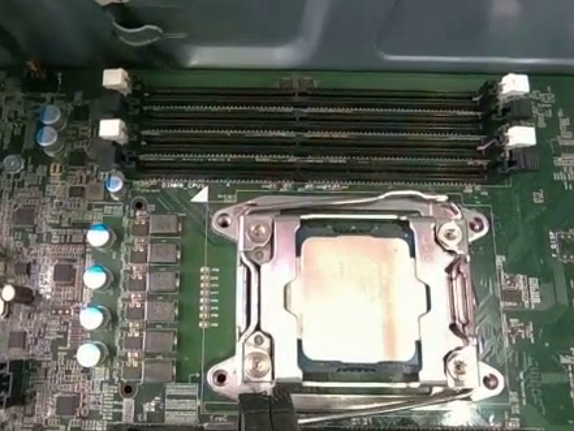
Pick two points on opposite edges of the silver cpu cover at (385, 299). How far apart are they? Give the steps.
Real size ≈ 8.3 cm
Edges: (235, 305), (471, 296)
Size in pixels = √((471 - 235)² + (305 - 296)²) = 236 px
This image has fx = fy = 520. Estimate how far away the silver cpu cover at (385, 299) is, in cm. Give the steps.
Distance from the camera = focal length · real size / size in pixels = 520 · 8.3 / 236 = 18.3 cm
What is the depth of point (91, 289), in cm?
18.6
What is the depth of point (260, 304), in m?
0.18
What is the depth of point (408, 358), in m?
0.17
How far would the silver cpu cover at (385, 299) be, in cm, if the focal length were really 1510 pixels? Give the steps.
Distance from the camera = focal length · real size / size in pixels = 1510 · 8.3 / 236 = 53.1 cm
